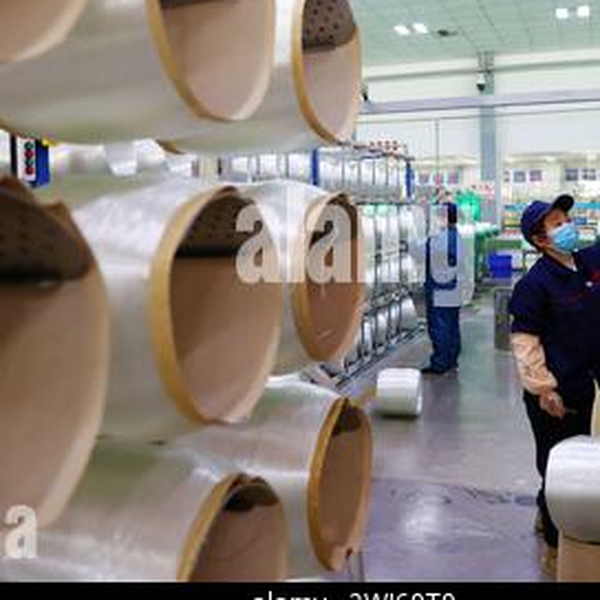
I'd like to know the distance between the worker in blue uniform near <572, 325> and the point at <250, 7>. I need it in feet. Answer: 8.9 feet
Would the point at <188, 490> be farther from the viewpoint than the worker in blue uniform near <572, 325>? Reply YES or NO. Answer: NO
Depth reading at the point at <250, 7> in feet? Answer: 7.1 feet
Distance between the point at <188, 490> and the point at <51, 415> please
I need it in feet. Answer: 1.1 feet
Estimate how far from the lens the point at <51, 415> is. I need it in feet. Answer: 5.9 feet
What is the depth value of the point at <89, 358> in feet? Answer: 5.9 feet
